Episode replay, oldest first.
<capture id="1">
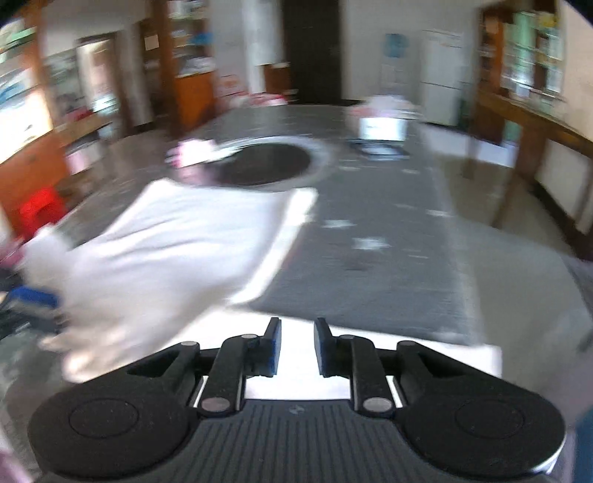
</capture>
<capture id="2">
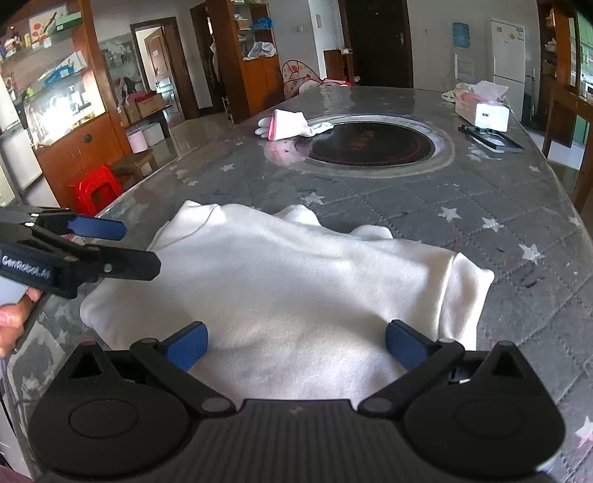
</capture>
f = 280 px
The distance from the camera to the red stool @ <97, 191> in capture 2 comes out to 1458 millimetres.
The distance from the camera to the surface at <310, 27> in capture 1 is 3225 millimetres.
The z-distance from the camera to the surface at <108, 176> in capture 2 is 1480 millimetres.
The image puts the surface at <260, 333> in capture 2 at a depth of 152 millimetres.
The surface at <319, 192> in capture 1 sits 397 millimetres from the camera.
